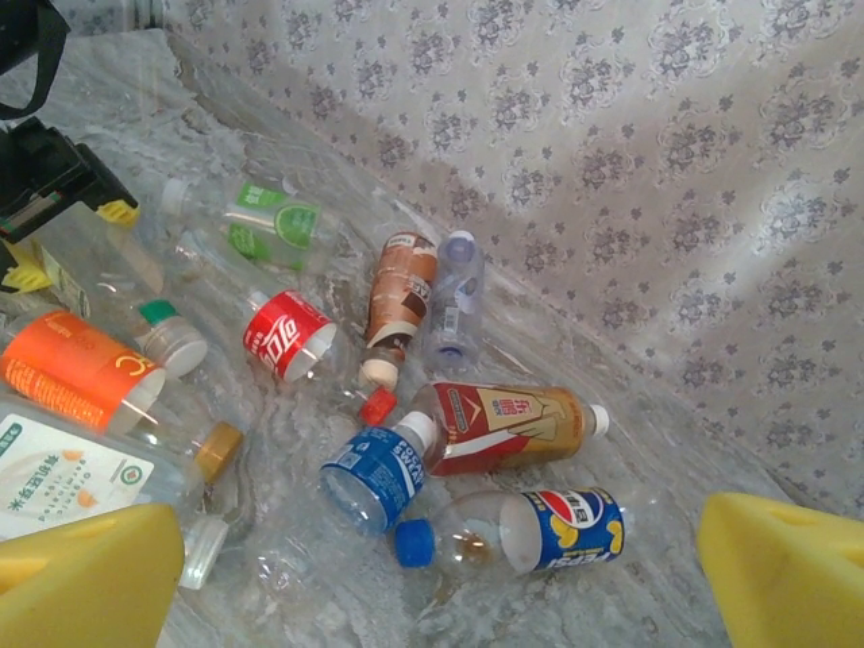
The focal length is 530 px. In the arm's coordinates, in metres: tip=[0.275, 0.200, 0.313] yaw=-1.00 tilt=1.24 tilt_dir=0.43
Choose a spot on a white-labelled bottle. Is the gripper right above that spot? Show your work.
White-labelled bottle: at (454, 320)
Going straight down, the gripper lands: below the image
Offset right in the image ≈ 0.106 m
Offset up in the image ≈ 0.300 m
Image right, in the arm's axes = (cos(yaw), sin(yaw)) = (cos(-1.00), sin(-1.00)) = (0.540, -0.841)
Image up, in the arm's axes = (-sin(yaw), cos(yaw)) = (0.841, 0.540)
Move = offset right × image right + offset up × image up = 0.106 × (0.540, -0.841) + 0.300 × (0.841, 0.540) = (0.310, 0.073) m
Target = tip + move = (0.275, 0.200) + (0.310, 0.073) = (0.585, 0.273) m
Length of the move = √(0.310² + 0.073²) = 0.318 m
Lined up (within 0.02 m)? 0.318 ≥ 0.02, so no
